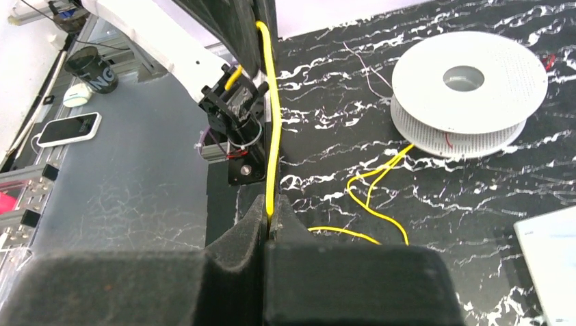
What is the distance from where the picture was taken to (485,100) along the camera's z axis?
1.326ft

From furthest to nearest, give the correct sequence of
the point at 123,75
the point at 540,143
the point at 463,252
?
the point at 123,75 > the point at 540,143 > the point at 463,252

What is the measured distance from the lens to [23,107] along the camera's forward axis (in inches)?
81.25

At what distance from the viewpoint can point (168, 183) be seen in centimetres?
55.7

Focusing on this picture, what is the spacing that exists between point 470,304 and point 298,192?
0.269 metres

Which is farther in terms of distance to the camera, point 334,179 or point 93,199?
point 93,199

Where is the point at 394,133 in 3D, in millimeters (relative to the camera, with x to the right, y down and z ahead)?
(176, -49, 490)

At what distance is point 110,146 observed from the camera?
2.146 ft

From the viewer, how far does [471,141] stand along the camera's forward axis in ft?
1.467

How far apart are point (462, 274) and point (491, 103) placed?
231mm

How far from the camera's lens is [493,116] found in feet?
1.275

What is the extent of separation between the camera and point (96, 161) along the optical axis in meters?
0.640

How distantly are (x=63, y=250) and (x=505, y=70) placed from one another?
79.4cm

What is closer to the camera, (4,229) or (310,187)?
(310,187)

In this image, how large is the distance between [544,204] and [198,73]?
49.7 cm

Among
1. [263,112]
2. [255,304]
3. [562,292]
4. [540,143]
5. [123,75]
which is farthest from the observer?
[123,75]

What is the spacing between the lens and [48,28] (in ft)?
7.789

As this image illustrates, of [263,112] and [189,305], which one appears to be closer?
[189,305]

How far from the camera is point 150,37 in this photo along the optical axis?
39.8cm

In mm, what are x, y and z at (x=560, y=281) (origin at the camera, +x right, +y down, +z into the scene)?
(280, 122, 301)

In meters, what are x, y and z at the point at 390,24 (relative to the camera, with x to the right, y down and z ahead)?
(0.217, -0.292, 0.623)

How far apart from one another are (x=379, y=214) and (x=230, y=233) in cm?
37.1
